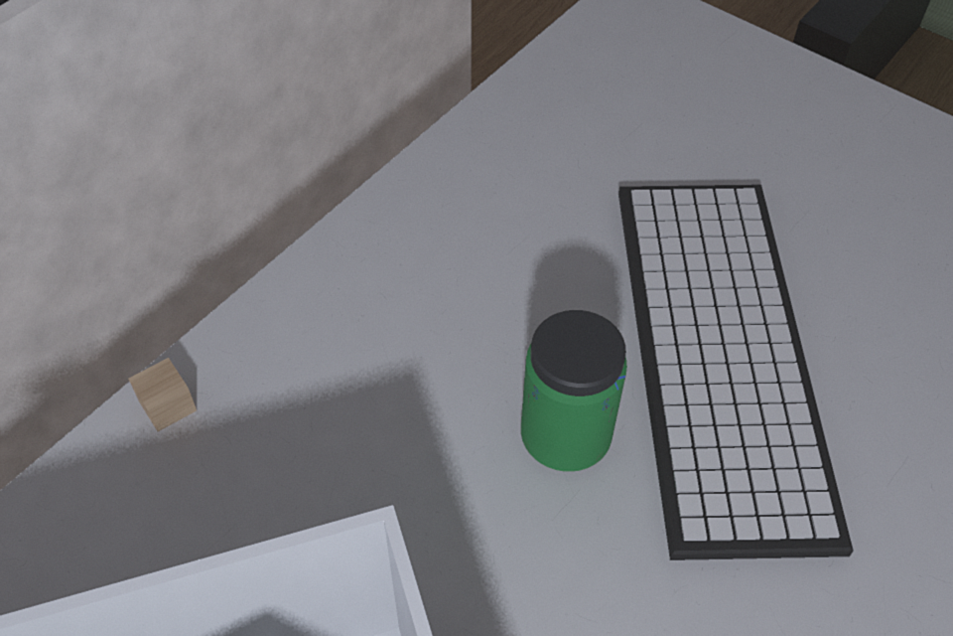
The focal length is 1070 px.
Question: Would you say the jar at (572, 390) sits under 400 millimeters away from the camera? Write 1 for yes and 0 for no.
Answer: 0

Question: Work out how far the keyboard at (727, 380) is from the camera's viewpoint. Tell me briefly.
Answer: I'd estimate 844 millimeters.

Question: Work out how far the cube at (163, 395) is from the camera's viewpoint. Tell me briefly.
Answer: Depth: 812 millimeters.

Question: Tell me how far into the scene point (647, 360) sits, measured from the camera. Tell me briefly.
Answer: 858 millimeters or so.

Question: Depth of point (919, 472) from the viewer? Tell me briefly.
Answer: I'd say 815 millimeters.

